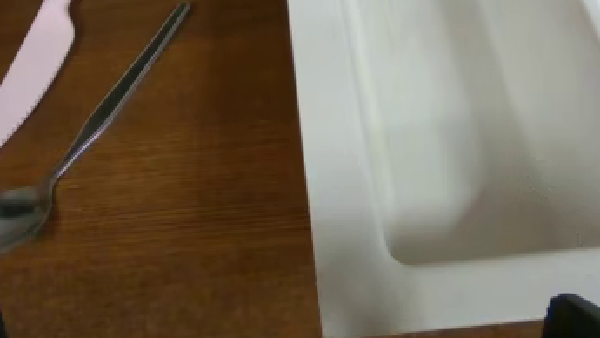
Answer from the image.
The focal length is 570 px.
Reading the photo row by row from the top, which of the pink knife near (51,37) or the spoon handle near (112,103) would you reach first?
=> the pink knife
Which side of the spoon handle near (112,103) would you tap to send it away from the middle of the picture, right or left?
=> right
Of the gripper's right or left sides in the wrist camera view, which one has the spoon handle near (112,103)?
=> left
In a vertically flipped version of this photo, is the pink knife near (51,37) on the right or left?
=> left
